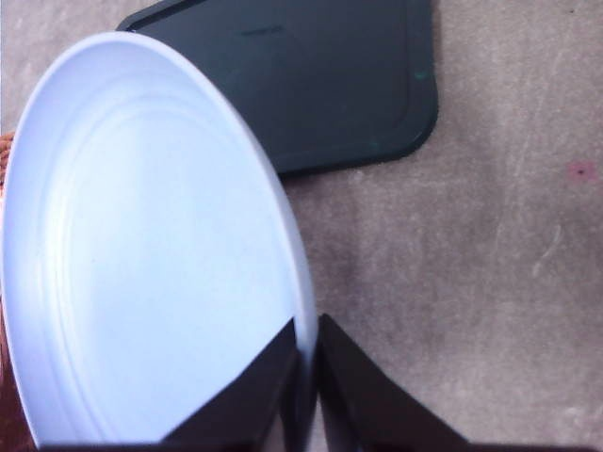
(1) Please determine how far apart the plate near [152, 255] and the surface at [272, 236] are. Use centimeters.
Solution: approximately 7.7 cm
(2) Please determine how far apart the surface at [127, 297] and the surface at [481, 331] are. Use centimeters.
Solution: approximately 15.7 cm
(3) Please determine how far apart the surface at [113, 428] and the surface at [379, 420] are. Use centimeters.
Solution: approximately 17.0 cm
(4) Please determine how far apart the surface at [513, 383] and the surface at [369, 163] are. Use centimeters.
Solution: approximately 12.1 cm
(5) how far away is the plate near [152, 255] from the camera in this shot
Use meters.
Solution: approximately 0.180 m
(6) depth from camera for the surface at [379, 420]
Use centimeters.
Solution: approximately 7.1 cm
